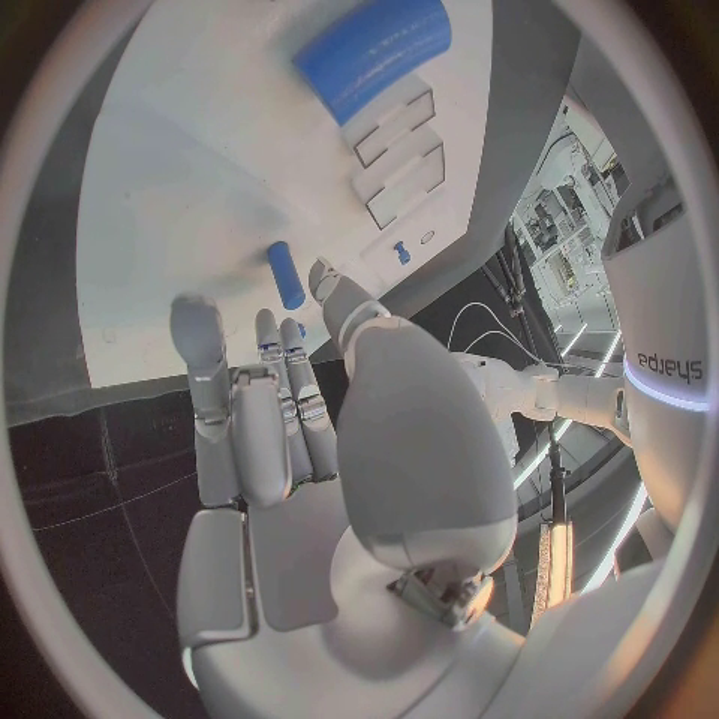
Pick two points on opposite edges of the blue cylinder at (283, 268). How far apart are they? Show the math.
True size ~ 4.3 cm
Opposite edges: (275, 243), (297, 308)
Apparent size = sqrt((297 - 275)**2 + (308 - 243)**2) = 69 px
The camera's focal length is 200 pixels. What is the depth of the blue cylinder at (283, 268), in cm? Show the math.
Depth = focal length * true size / apparent size = 200 * 4.3 / 69 = 12.5 cm
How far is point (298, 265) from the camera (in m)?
0.171
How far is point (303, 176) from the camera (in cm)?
10.0
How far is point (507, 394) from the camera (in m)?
0.332
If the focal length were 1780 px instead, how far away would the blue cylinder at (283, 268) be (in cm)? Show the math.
Depth = focal length * true size / apparent size = 1780 * 4.3 / 69 = 110.9 cm
